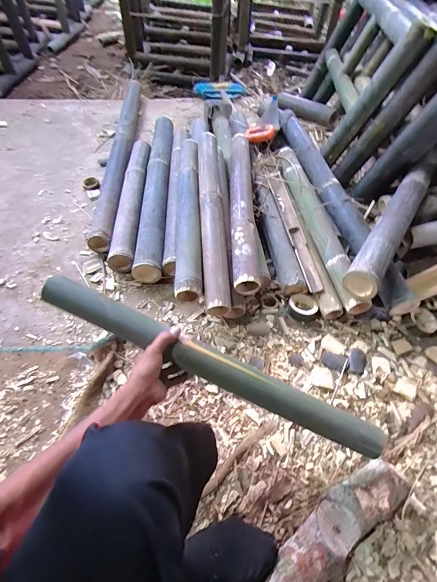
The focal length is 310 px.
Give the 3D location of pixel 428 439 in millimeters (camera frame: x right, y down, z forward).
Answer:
(450, 319, 673)

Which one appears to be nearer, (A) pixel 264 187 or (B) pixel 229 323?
(B) pixel 229 323

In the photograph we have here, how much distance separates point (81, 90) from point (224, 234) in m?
1.75

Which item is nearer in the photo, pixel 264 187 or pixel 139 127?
pixel 264 187

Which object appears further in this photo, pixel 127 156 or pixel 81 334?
pixel 127 156

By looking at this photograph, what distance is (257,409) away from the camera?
2.324ft

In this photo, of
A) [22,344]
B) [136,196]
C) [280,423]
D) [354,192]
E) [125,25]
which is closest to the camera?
[280,423]

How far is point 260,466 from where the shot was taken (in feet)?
2.09

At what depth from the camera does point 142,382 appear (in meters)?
0.50

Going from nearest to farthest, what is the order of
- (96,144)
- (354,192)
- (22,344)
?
(22,344)
(354,192)
(96,144)

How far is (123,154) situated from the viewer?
1.14m

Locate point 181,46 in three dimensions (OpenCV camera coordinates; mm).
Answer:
(-264, -1736, 2226)

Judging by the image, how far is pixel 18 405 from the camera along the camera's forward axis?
0.68 m

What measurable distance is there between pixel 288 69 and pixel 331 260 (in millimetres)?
2045

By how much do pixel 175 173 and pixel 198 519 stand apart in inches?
38.32

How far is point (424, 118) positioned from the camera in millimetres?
899

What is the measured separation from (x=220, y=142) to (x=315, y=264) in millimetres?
672

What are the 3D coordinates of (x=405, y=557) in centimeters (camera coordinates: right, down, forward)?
(33.5, 47.8, 56.2)

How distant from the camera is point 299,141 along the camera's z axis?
3.722 ft

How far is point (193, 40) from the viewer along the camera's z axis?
7.305ft

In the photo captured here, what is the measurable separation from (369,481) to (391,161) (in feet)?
3.04

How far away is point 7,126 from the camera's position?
1251mm

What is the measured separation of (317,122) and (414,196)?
30.63 inches
